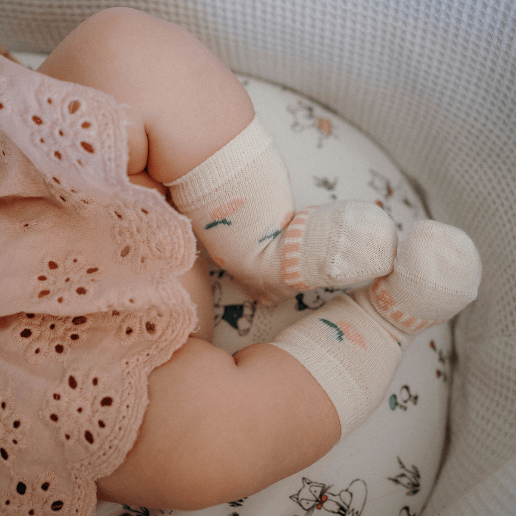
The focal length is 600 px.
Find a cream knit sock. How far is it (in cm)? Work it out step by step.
Location: (272, 228)
Edges: (167, 183), (388, 271)
Span in pixels = √((388 − 167)² + (271 − 183)²) = 238 px
Actual span ≈ 12.5 cm
Depth = focal length × actual span ÷ span in pixels = 600 × 12.5 ÷ 238 = 31.5 cm
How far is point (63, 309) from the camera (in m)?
0.276
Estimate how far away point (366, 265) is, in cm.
30.5
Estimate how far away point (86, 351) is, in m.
0.286
